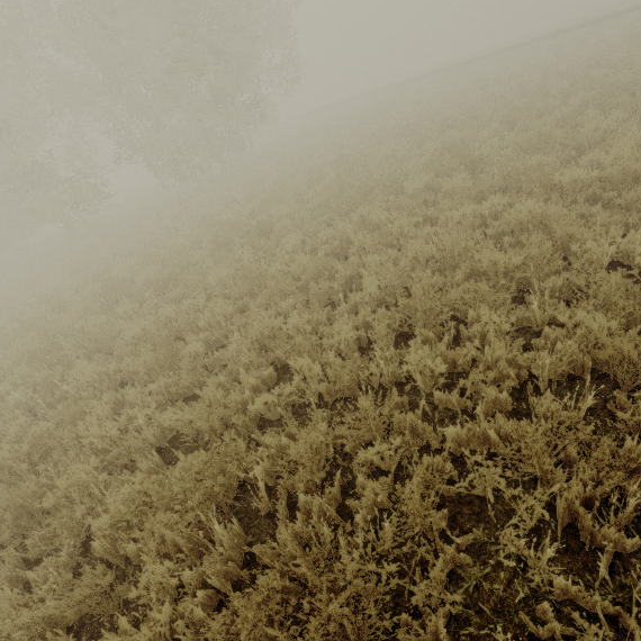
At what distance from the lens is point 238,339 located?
5984 mm

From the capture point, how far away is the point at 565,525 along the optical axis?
2626 millimetres

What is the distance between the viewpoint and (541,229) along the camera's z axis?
5173mm

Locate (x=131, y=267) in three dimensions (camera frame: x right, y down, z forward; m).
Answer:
(-6.17, -1.75, 11.98)

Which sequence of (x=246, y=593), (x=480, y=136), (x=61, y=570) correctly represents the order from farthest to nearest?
(x=480, y=136), (x=61, y=570), (x=246, y=593)

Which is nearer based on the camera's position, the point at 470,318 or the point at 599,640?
the point at 599,640

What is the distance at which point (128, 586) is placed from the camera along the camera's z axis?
3459 millimetres

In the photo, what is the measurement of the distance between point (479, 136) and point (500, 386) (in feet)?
32.2

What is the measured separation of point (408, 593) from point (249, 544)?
1.51 metres

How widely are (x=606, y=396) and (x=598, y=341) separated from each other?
21.8 inches

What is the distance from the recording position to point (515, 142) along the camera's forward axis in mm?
8998

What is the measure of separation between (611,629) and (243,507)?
300cm

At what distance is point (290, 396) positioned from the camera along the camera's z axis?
4.37 metres

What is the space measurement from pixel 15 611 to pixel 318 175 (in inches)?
534

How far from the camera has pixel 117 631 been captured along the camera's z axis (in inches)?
125

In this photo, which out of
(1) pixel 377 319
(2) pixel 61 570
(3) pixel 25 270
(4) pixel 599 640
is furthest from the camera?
(3) pixel 25 270

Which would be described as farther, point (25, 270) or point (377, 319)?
point (25, 270)

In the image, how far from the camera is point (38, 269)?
17.2m

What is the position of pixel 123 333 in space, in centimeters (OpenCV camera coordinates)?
(-407, 26, 761)

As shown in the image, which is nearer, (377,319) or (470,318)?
(470,318)

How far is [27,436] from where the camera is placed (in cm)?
525
